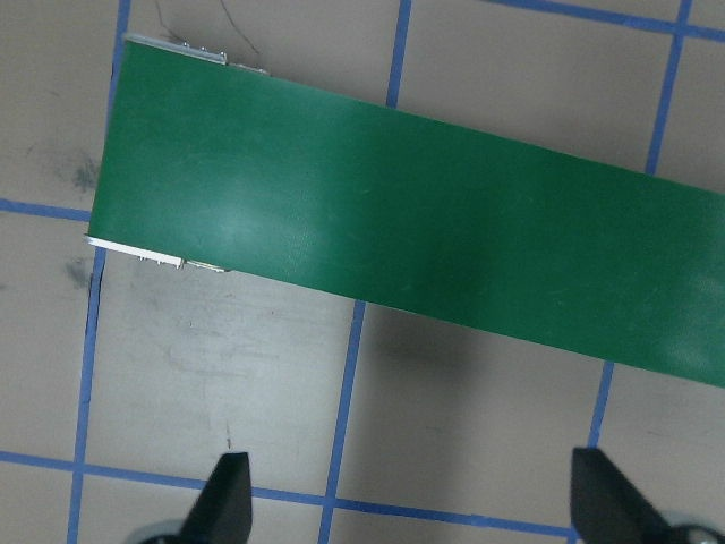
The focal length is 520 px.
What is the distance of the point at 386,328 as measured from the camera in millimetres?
488

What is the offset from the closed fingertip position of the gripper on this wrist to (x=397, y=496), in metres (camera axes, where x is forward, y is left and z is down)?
(0.345, -0.017, 0.160)

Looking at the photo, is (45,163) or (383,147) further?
(45,163)

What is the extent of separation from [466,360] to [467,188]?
0.171 meters

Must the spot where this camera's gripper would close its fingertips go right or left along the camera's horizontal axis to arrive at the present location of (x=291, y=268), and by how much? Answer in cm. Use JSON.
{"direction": "left", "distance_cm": 7.1}

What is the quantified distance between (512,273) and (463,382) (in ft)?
0.436

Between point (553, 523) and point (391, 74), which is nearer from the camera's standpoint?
point (391, 74)

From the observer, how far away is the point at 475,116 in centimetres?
46.8

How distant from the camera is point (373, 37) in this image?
0.459 meters

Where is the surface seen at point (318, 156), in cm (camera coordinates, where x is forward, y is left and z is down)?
(40.3, 3.7, -8.8)

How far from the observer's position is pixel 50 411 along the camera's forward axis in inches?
19.40

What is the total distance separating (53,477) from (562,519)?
49.3cm

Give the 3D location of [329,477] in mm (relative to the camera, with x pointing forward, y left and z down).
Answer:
(503, 37, 198)

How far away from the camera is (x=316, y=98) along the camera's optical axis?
39.9 cm

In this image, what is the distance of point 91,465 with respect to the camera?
19.63 inches

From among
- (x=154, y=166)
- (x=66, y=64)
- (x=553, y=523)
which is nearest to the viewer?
(x=154, y=166)

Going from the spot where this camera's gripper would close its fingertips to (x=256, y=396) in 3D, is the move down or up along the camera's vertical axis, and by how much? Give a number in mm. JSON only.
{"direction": "down", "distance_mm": 59}

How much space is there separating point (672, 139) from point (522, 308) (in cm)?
22.0

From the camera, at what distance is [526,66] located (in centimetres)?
46.4

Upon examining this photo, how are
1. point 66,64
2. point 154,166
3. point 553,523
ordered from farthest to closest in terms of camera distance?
point 553,523, point 66,64, point 154,166

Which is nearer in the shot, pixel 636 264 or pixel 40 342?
pixel 636 264

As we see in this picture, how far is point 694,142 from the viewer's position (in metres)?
0.473

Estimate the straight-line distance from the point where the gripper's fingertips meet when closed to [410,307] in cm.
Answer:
25.6

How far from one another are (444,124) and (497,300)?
0.144m

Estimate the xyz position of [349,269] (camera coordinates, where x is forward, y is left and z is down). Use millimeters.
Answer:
(410, 14, -1)

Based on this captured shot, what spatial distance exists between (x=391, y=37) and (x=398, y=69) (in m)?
0.028

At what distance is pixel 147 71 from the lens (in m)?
0.393
